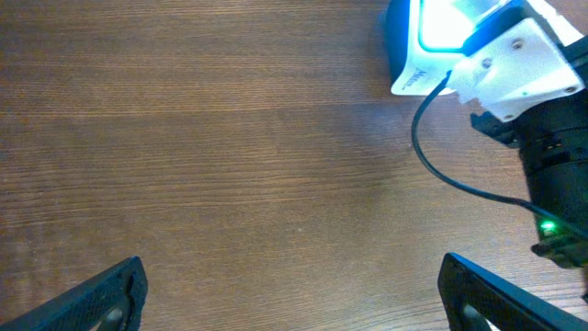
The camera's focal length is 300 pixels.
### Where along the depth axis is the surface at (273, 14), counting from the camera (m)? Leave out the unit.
0.361

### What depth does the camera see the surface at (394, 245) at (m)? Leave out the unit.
0.341

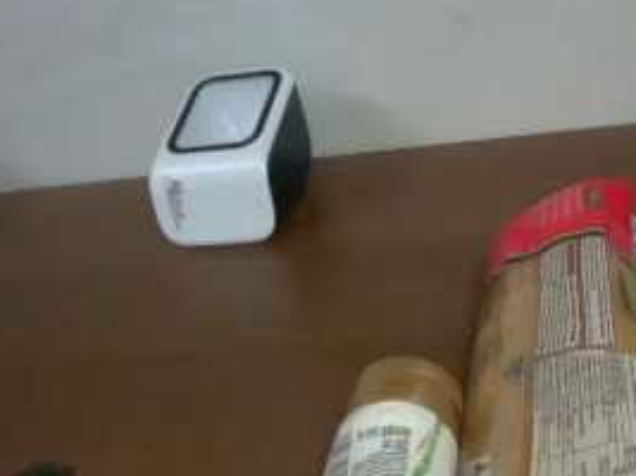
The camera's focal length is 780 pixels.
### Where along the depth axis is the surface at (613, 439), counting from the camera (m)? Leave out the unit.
0.248

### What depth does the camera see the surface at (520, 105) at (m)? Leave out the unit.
0.596

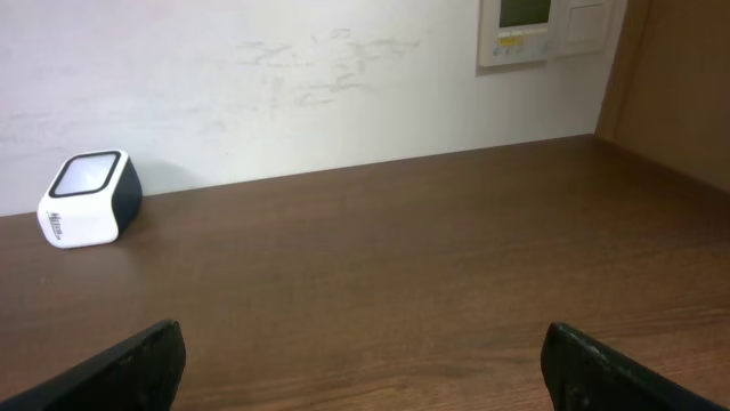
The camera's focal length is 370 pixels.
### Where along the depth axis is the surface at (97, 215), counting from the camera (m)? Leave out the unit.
0.466

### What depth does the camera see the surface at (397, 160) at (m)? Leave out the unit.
0.647

